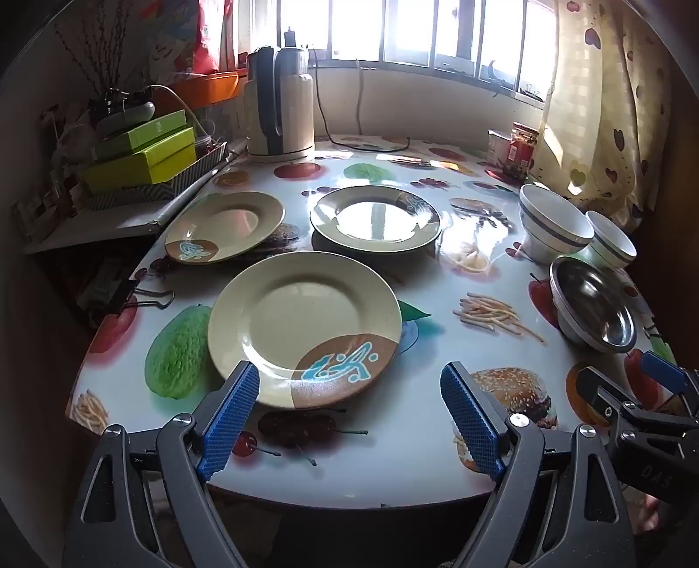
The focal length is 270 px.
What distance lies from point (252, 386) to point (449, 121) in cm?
80.8

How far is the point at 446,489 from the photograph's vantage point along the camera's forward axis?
0.399ft

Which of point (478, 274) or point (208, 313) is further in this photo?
point (478, 274)

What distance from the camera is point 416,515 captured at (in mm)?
117

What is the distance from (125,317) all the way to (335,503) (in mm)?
252

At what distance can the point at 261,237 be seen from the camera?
257mm

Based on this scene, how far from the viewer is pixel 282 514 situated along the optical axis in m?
0.116

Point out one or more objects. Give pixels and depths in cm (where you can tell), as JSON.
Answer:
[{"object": "far-middle plate", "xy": [376, 216], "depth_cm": 30.4}, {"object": "electric kettle", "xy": [280, 103]}]

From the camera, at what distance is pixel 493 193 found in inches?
16.11

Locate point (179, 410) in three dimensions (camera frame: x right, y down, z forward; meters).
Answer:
(-0.119, 0.083, 0.150)

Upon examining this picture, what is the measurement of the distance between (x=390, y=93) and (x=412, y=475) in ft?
2.606

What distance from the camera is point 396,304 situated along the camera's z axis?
0.207 metres

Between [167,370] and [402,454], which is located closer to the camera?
[402,454]

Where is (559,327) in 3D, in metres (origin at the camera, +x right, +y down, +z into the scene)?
(0.212, 0.034, 0.205)

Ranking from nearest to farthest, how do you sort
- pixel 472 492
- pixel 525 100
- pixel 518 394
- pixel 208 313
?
pixel 472 492, pixel 518 394, pixel 208 313, pixel 525 100

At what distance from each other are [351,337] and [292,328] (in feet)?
0.148

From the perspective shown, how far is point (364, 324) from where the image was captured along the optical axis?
202 mm

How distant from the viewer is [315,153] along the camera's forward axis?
1.646 feet
